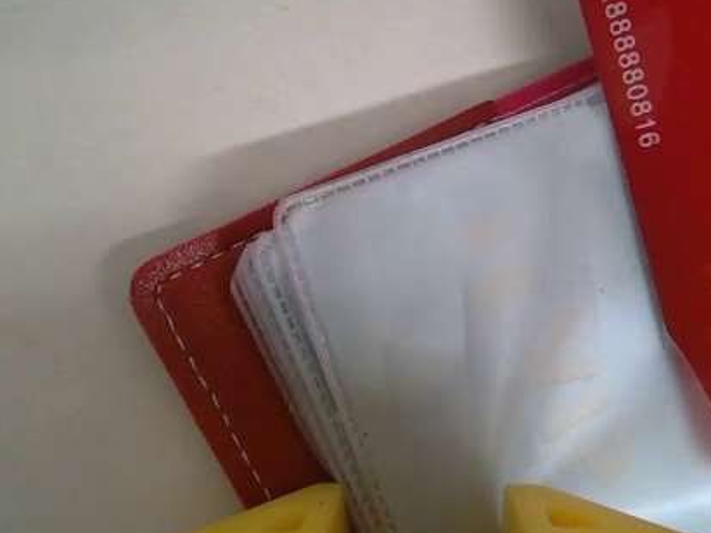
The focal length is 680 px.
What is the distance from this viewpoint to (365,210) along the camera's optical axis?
0.291 ft

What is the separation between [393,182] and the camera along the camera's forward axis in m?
0.090

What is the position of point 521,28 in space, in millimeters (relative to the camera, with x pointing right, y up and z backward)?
(26, 37, -103)

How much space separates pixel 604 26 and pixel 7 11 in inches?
3.02

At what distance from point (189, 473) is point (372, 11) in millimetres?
69

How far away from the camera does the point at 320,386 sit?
88mm

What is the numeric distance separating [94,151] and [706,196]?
8.1 centimetres

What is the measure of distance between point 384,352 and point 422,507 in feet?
0.073

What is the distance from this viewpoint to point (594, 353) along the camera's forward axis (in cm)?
9.7

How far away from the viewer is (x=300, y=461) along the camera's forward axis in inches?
3.71

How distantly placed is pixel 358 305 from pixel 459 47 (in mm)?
43

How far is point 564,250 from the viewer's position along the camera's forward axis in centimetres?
9.6

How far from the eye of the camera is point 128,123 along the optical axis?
91 millimetres

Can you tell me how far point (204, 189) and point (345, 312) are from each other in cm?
2.5

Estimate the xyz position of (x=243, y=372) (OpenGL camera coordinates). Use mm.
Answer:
(-15, -14, -92)

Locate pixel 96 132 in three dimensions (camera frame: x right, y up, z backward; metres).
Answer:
(-0.033, 0.017, -0.090)

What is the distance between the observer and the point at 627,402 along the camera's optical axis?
99 mm

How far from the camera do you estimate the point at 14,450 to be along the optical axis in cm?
8.8
